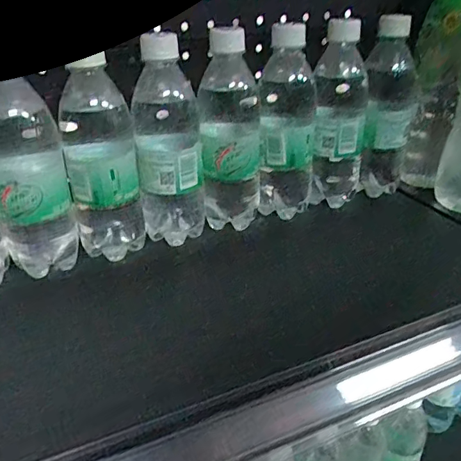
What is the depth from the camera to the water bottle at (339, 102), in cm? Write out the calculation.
Opposite edges: (342, 18), (337, 209)
Real size across the view ~ 19.9 cm
Size in the image = sqrt((342 - 337)**2 + (209 - 18)**2) = 191 px
Focal length ~ 480 px
Depth = focal length * real size / size in the image = 480 * 19.9 / 191 = 50.0 cm
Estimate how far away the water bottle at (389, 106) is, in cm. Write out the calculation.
Opposite edges: (395, 13), (386, 193)
Real size across the view ~ 19.6 cm
Size in the image = sqrt((395 - 386)**2 + (193 - 13)**2) = 180 px
Depth = focal length * real size / size in the image = 480 * 19.6 / 180 = 52.3 cm
